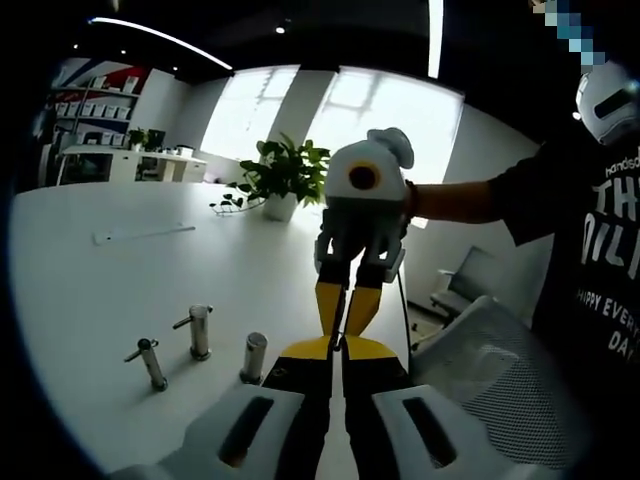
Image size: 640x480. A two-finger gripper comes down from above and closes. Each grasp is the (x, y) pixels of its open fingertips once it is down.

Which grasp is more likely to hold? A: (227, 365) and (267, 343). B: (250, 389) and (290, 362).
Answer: A

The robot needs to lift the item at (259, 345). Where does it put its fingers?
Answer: [[242, 341], [269, 376]]

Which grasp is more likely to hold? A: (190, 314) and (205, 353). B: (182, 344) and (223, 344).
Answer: A

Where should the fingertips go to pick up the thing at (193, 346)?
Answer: [[168, 356], [224, 317]]

